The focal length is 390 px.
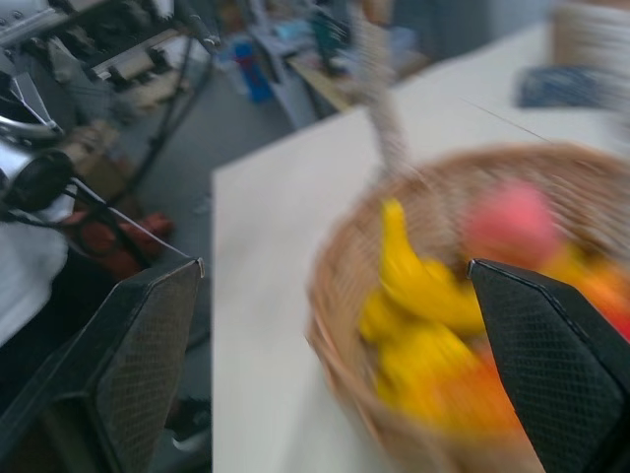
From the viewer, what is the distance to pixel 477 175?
0.882 feet

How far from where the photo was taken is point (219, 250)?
498 millimetres

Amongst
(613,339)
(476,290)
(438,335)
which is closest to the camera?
(613,339)

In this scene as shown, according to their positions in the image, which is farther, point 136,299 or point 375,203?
point 375,203

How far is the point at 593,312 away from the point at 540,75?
0.519 meters

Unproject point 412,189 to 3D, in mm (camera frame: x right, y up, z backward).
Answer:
(72, 32, -271)

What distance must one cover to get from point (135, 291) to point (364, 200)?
0.202 metres

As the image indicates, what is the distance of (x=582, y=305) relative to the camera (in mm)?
69

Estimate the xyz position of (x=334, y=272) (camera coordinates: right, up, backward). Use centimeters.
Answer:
(1.5, -2.3, -24.4)

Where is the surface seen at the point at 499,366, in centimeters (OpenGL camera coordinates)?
(4.4, -3.0, -8.9)

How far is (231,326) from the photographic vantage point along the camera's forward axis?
0.384 meters

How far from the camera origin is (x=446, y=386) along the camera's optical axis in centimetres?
19.3

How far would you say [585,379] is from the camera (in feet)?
0.201

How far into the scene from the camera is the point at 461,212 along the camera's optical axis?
11.12 inches

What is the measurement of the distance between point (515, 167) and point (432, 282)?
106 mm

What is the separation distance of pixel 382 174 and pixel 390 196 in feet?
0.052

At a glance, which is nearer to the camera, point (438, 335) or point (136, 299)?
point (136, 299)

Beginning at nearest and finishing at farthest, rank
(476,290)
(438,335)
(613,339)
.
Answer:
1. (613,339)
2. (476,290)
3. (438,335)

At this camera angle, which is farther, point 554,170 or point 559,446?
point 554,170

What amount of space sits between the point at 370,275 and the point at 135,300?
206mm

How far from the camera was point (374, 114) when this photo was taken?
23.7 centimetres

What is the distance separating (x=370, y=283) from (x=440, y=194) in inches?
3.21

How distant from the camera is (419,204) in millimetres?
276
